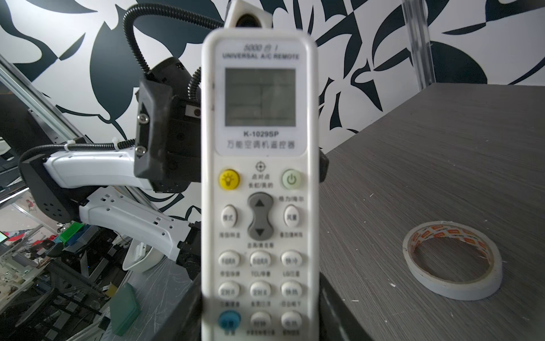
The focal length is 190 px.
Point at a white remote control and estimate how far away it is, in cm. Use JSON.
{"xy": [260, 274], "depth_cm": 7.4}
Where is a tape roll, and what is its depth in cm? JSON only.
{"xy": [472, 290], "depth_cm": 21.1}
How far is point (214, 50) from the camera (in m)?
0.072
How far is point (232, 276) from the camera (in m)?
0.073
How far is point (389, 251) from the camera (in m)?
0.308
